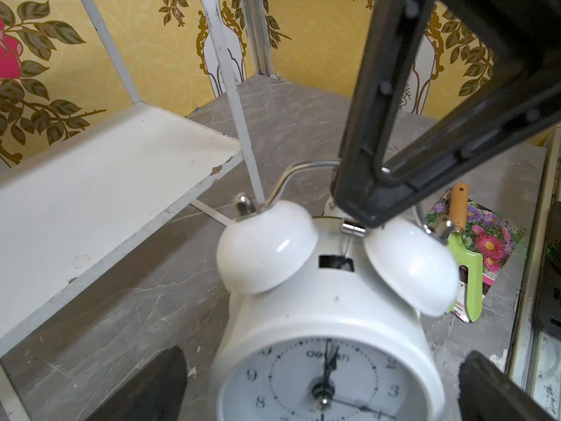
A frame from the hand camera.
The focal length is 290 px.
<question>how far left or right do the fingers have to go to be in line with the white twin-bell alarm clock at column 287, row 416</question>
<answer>0.4 inches left</answer>
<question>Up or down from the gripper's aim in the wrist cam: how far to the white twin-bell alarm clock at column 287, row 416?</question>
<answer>0.8 inches down</answer>
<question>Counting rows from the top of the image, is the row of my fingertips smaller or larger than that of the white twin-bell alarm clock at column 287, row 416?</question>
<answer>smaller</answer>
